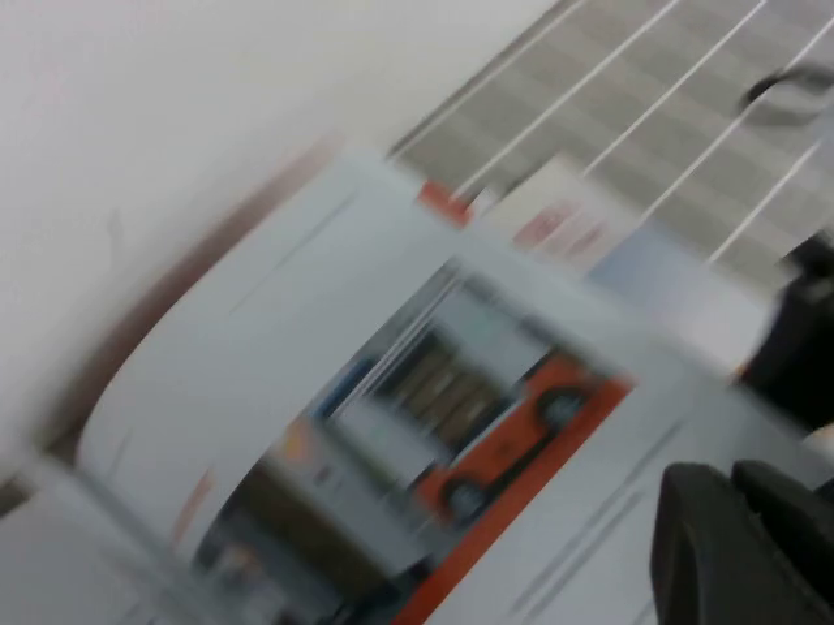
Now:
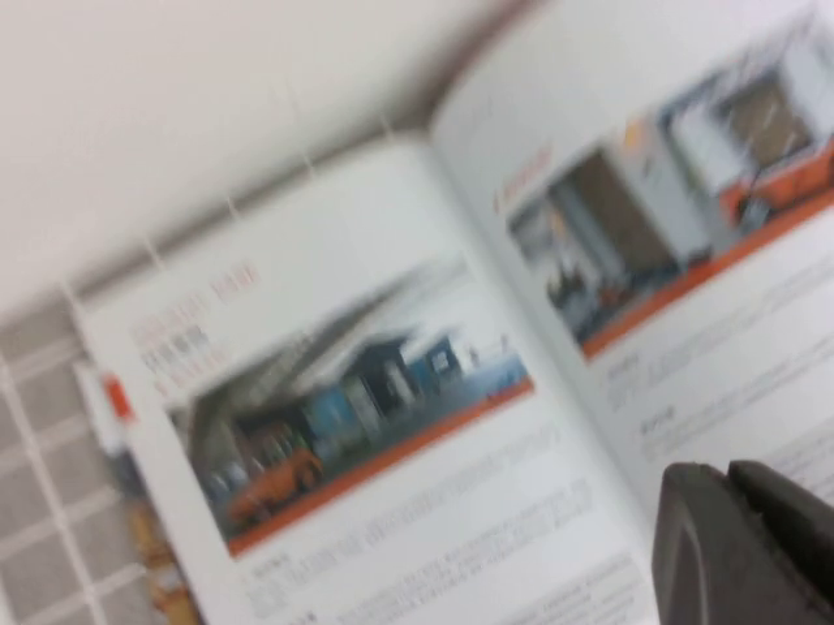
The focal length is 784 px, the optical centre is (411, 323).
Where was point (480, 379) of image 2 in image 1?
out of view
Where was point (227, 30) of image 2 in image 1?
out of view
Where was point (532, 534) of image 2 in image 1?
out of view
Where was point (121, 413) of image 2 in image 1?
out of view
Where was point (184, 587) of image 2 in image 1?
out of view
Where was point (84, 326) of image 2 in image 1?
out of view
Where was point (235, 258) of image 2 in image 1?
out of view
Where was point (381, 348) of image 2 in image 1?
out of view
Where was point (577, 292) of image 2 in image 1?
out of view
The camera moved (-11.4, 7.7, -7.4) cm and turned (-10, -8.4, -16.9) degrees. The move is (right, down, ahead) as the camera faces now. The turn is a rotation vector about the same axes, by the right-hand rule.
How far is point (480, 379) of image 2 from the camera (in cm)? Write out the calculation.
Match in image 1: out of view, so can't triangulate
Depth ≈ 38.9 cm
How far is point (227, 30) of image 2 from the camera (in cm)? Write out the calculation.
Match in image 1: out of view, so can't triangulate
Depth ≈ 31.3 cm
